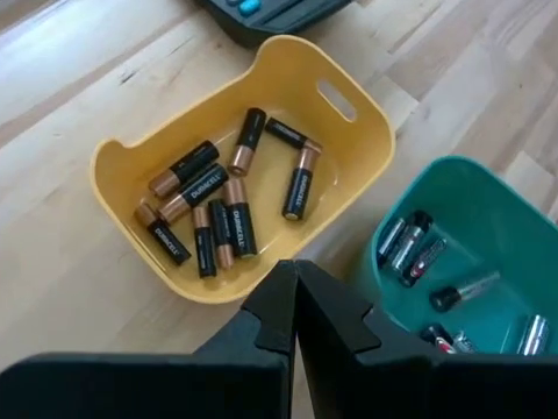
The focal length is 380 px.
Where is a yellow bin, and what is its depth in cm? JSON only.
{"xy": [278, 85], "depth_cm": 25.3}
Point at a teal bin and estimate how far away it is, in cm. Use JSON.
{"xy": [557, 285], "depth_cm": 23.9}
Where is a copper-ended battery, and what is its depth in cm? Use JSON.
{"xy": [299, 190], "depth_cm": 24.5}
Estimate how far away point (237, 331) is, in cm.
6.5
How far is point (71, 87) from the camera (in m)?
0.257
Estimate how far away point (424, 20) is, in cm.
34.0
